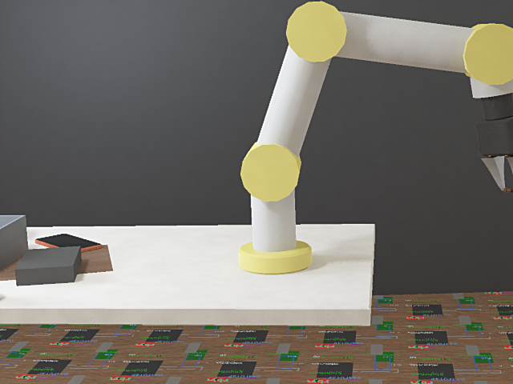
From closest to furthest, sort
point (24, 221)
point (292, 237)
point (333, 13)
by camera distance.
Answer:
point (333, 13)
point (292, 237)
point (24, 221)

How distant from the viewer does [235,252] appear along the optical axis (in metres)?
1.816

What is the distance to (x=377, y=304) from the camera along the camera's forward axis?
13.736 ft

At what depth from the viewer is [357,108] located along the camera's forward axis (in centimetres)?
416.9

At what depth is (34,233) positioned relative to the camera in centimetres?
206.1

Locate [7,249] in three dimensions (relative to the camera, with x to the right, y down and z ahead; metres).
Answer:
(-0.477, 0.110, 1.790)

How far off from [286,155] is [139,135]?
2682mm

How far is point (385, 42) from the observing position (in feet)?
5.187

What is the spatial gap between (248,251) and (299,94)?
29.7 centimetres

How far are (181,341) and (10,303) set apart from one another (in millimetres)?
2312

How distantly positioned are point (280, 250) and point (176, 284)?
0.195m

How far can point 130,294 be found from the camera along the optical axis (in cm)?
155.8

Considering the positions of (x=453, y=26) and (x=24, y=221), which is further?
(x=24, y=221)

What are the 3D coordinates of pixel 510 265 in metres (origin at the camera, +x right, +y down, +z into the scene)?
(1.165, 0.336, 4.276)

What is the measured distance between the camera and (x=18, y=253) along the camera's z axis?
1.844 meters

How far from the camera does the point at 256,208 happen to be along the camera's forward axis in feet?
5.458

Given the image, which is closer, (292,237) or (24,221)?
(292,237)

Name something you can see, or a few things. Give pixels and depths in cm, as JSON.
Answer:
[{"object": "box", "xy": [48, 266], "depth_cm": 164.4}]
